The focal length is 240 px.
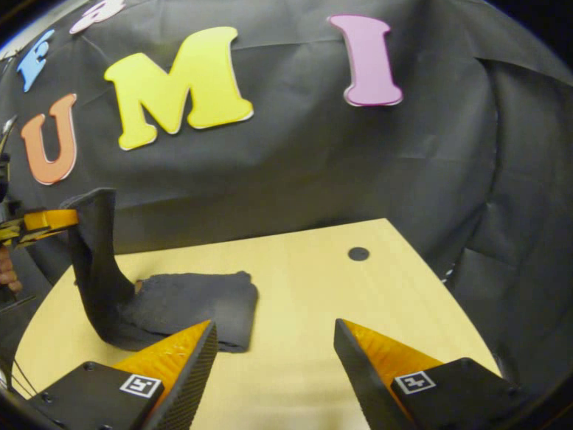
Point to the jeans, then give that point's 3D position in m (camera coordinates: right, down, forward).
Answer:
(169,303), at (-0.236, 0.201, 0.403)

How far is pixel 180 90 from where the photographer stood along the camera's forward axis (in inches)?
18.11

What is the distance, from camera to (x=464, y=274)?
69.1 centimetres

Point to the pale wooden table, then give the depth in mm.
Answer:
(302, 290), 468 mm

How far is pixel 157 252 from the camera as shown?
2.179ft

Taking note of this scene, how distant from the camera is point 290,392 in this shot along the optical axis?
0.839ft

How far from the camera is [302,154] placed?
1.828ft

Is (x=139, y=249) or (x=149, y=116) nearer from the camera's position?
(x=149, y=116)

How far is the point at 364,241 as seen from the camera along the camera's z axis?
23.12 inches

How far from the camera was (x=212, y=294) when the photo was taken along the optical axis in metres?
0.43

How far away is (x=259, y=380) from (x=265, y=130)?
573mm

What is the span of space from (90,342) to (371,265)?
0.70 m

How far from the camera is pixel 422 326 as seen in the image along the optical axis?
0.32 m

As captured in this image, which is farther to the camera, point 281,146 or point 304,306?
point 281,146

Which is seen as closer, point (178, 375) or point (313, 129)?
point (178, 375)

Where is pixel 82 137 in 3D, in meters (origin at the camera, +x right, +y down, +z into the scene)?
(-0.609, -0.289, 0.475)

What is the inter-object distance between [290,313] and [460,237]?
0.70 m

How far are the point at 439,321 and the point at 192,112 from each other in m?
0.73

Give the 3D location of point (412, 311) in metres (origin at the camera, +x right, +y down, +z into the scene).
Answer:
(0.241, 0.198, 0.362)
